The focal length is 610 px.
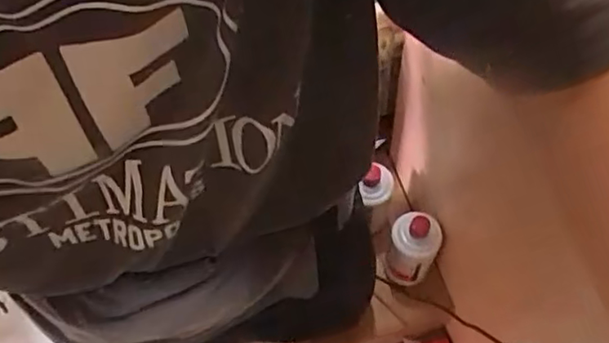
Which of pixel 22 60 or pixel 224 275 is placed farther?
pixel 224 275

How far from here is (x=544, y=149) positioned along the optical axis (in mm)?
310

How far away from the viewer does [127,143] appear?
319mm

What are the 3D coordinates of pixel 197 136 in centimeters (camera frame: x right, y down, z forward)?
(-5.7, -1.8, 32.3)

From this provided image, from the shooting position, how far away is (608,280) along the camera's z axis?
294mm

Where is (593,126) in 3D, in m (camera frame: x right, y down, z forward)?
(0.133, -0.021, 0.282)

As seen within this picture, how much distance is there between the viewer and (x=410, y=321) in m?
0.985

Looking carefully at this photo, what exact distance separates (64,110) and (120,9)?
0.195 ft

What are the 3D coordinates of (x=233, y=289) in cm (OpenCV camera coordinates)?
(-6.0, 9.9, 51.6)

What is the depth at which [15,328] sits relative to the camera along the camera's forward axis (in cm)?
140.6

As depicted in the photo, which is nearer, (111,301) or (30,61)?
(30,61)

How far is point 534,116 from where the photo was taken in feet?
1.012

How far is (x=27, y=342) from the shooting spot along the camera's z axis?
138.4 centimetres

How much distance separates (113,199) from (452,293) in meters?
0.583

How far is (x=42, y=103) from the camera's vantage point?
274mm

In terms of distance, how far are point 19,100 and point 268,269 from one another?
28.7 centimetres

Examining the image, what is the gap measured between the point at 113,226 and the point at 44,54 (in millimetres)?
154

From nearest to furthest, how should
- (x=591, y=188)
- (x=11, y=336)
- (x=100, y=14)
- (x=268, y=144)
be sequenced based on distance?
(x=100, y=14) → (x=591, y=188) → (x=268, y=144) → (x=11, y=336)

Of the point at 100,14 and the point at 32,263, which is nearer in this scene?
the point at 100,14

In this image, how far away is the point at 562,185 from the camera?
0.305 metres

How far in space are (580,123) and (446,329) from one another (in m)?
0.816

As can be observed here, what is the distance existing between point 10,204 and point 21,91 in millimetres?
78

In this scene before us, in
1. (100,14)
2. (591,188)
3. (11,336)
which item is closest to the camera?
(100,14)
